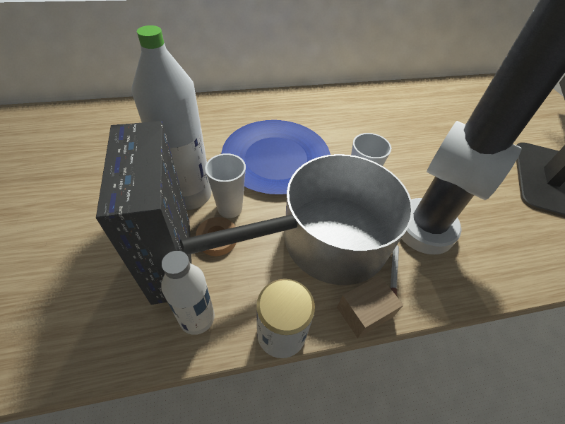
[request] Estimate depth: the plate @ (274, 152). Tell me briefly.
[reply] Roughly 0.748 m from the viewpoint.
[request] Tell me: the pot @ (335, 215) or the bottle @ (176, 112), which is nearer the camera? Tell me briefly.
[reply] The bottle, by the look of it.
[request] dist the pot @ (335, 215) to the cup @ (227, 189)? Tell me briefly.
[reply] Around 0.220 m.
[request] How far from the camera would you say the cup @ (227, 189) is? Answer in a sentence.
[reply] That's 0.558 m.
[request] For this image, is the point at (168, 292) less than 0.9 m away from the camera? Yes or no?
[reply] yes
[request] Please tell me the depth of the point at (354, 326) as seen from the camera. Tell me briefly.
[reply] Around 0.498 m.
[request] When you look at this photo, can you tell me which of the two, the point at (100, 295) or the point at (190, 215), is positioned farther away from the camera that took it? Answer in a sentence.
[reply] The point at (190, 215) lies farther out.
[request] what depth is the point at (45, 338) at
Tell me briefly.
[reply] Estimated at 0.481 m.
